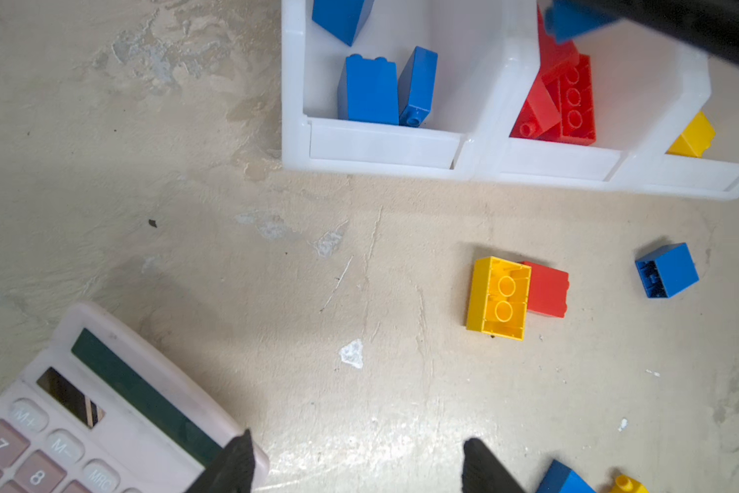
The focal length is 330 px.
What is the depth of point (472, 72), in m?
0.197
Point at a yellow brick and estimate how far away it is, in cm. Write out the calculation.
Position in the image: (501, 277)
Endpoints: (494, 335), (504, 260)
Size in the image = sqrt((504 - 494)^2 + (335 - 260)^2) = 76 px
Actual size: about 4.9 cm
Distance = focal length * actual size / size in the image = 330 * 4.9 / 76 = 21.3 cm
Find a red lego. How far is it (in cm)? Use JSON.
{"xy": [548, 279], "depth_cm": 24.1}
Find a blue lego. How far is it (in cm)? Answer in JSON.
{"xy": [666, 269], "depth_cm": 26.7}
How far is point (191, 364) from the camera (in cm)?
19.7
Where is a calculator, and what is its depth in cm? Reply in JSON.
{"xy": [60, 477], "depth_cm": 15.9}
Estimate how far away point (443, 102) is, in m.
0.230
